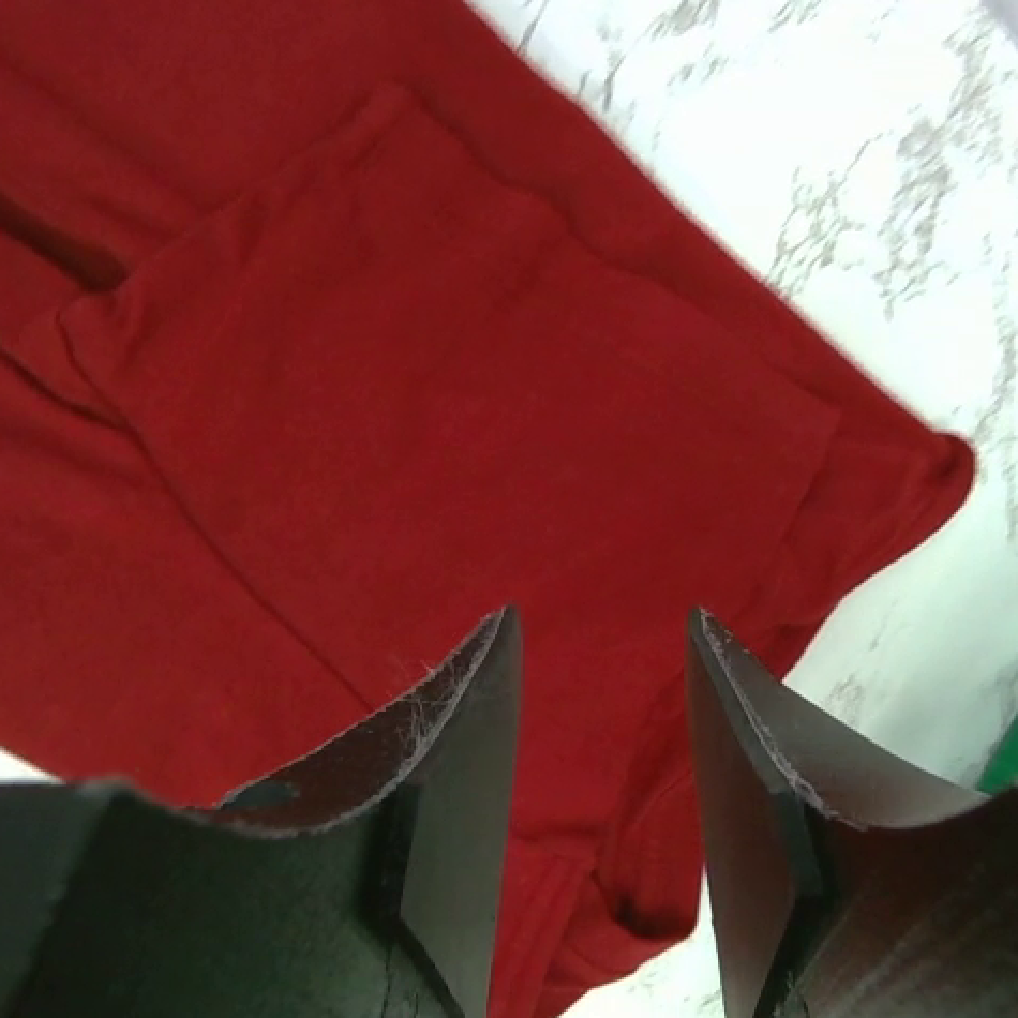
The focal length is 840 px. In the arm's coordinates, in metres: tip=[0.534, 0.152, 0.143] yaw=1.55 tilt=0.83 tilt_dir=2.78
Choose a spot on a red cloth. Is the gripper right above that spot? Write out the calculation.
Red cloth: pixel (331, 354)
Spot straight below the gripper: (478, 551)
Gap right in the picture ≈ -0.040 m
Gap up in the picture ≈ 0.057 m
Picture right, in the arm's axes = (cos(yaw), sin(yaw)) = (cos(1.55), sin(1.55)) = (0.021, 1.000)
Picture up, in the arm's axes = (-sin(yaw), cos(yaw)) = (-1.000, 0.021)
Move = gap right × picture right + gap up × picture up = -0.040 × (0.021, 1.000) + 0.057 × (-1.000, 0.021) = (-0.058, -0.039) m
Target = tip + move = (0.534, 0.152) + (-0.058, -0.039) = (0.476, 0.113) m
Length of the move = √((-0.058)² + (-0.039)²) = 0.070 m
Lined up (within 0.02 m)? 0.070 ≥ 0.02, so no
